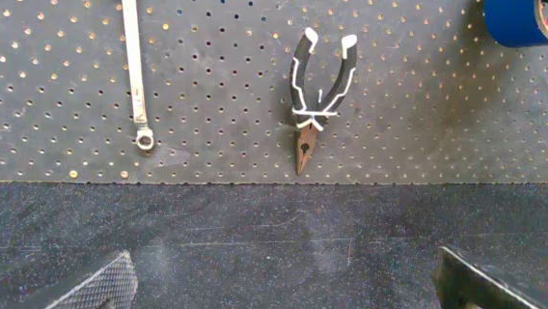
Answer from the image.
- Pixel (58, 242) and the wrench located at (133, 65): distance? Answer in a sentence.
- distance from pixel (58, 242) to the wrench located at (133, 65) is roughly 173 millimeters
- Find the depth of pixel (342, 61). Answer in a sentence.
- The camera sees pixel (342, 61) at a depth of 292 millimeters.
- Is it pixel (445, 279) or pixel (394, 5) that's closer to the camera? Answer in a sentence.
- Depth-wise, of pixel (445, 279) and pixel (394, 5), the nearer is pixel (445, 279).
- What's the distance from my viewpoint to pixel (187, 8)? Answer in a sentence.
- The distance between the camera and pixel (187, 8) comes out to 285 millimeters.
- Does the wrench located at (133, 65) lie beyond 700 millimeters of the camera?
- nope
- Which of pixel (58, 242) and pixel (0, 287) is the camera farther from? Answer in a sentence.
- Comparing pixel (0, 287) and pixel (58, 242), the more distant object is pixel (58, 242).
